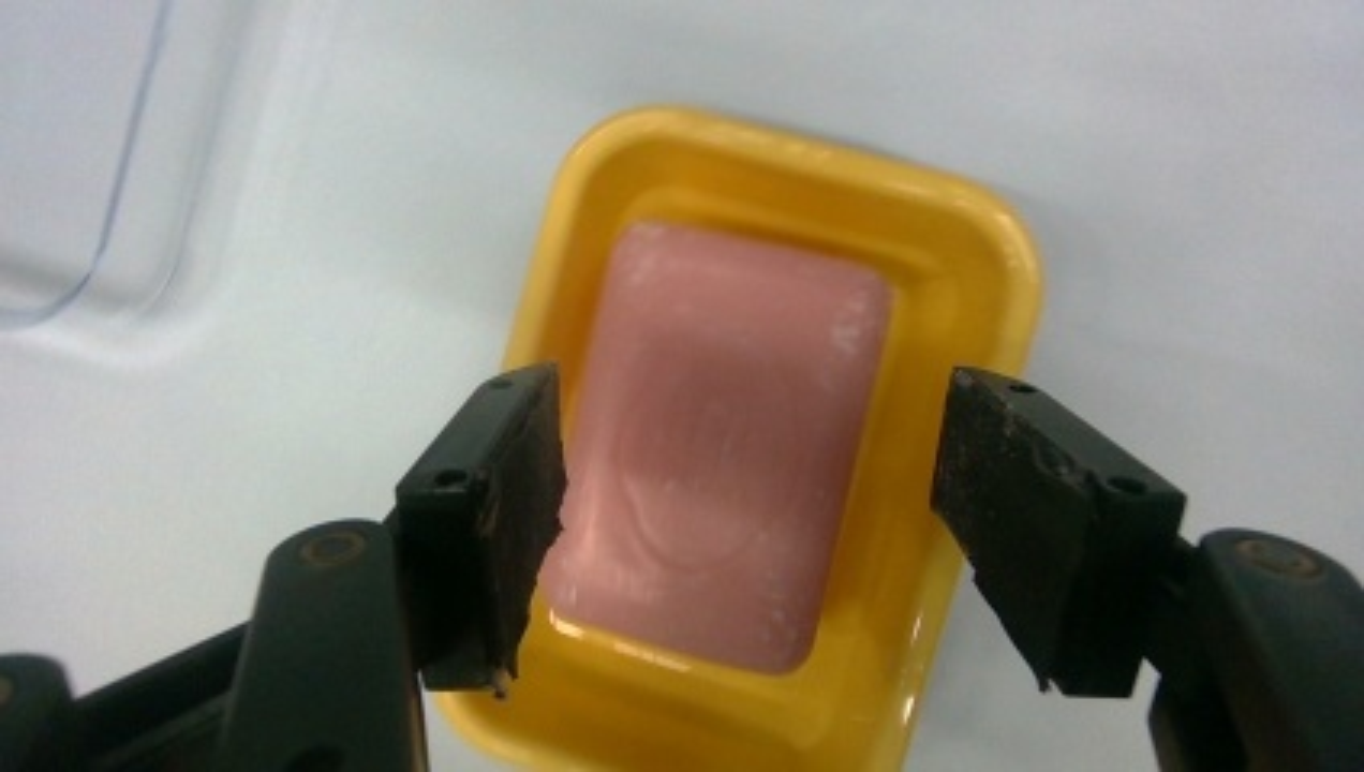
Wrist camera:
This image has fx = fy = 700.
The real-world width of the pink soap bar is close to 5.0 centimetres.
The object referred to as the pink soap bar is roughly 7.5 centimetres long.
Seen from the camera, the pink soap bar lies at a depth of 12.3 centimetres.
